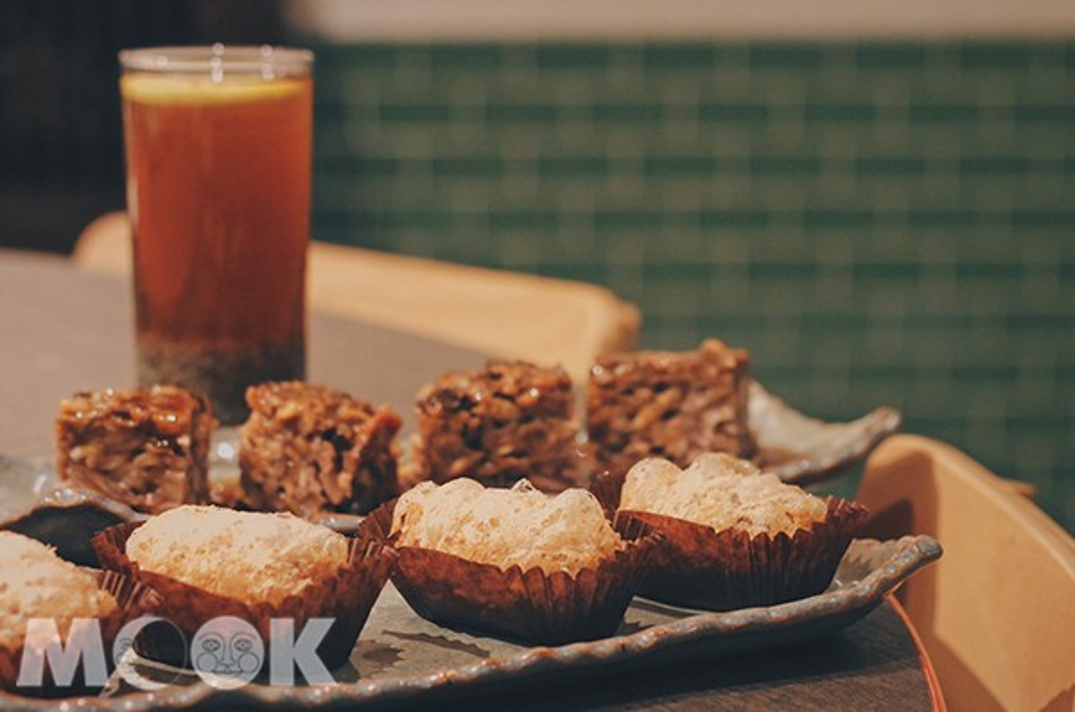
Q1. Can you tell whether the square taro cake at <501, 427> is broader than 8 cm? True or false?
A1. false

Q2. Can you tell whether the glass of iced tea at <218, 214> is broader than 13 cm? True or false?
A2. false

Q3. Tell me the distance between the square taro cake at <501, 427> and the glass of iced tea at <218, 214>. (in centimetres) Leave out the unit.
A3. 18

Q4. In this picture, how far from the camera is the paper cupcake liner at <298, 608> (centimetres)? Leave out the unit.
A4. 65

